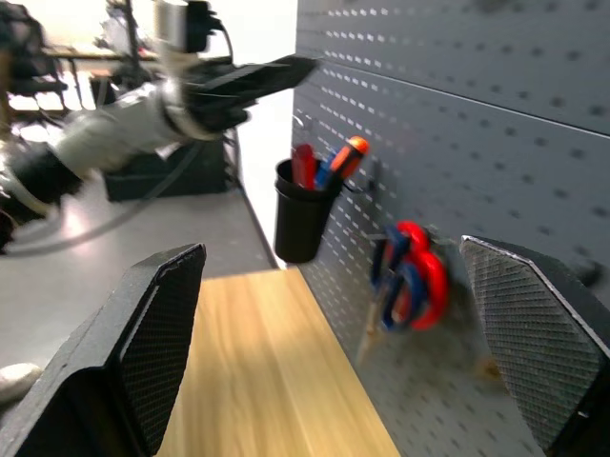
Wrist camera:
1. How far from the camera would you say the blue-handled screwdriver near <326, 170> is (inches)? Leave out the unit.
15.9
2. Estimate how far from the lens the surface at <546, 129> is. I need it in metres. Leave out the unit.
0.223
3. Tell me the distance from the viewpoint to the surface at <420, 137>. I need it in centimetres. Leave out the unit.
33.3
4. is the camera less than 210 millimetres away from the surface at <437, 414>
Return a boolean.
false
